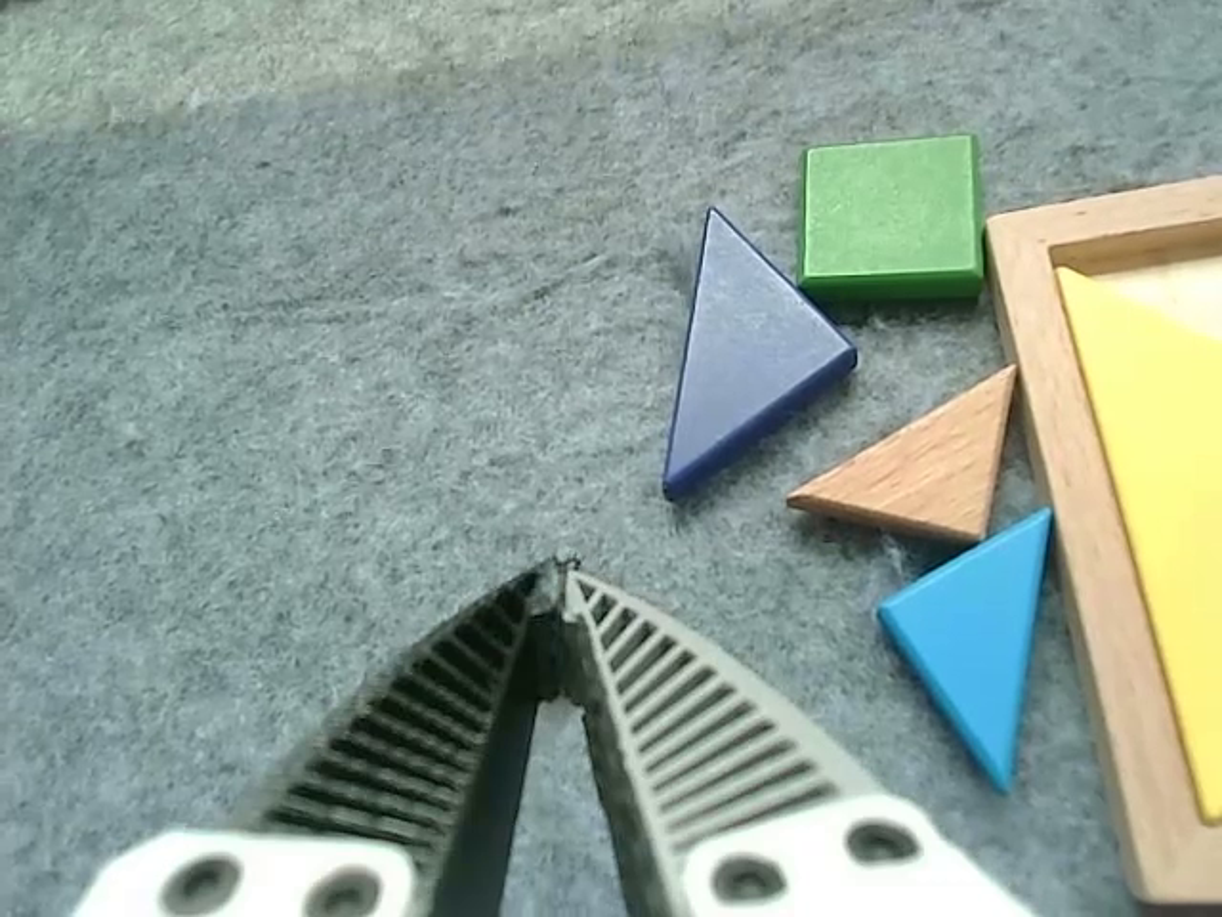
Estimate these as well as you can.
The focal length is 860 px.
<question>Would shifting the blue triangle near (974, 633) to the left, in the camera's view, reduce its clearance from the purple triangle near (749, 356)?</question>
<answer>yes</answer>
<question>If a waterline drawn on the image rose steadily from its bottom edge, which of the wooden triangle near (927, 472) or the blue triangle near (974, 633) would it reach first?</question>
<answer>the blue triangle</answer>
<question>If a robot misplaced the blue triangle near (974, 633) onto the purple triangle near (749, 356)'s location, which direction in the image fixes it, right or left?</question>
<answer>right</answer>
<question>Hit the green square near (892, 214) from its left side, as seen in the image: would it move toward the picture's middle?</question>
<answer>no</answer>
